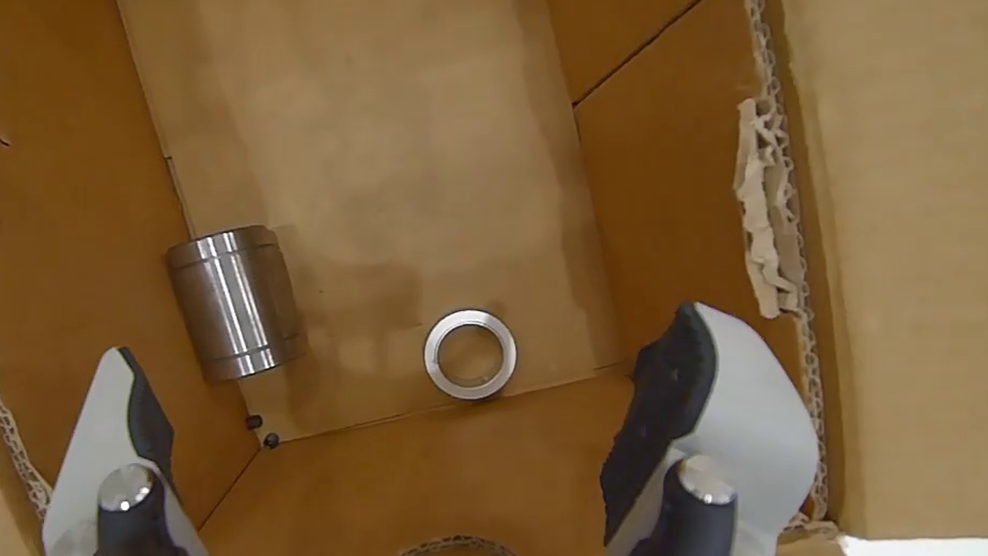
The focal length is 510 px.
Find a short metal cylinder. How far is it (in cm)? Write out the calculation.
Location: (230, 278)
Edges: (217, 233), (257, 372)
Span in pixels = √((257 − 217)² + (372 − 233)²) = 145 px
True span ≈ 6.8 cm
Distance = focal length × true span / span in pixels = 510 × 6.8 / 145 = 23.9 cm
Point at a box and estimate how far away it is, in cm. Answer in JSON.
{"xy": [487, 39], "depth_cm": 25.8}
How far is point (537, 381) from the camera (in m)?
0.291
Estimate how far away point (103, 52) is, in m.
0.241
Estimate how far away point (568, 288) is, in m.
0.280
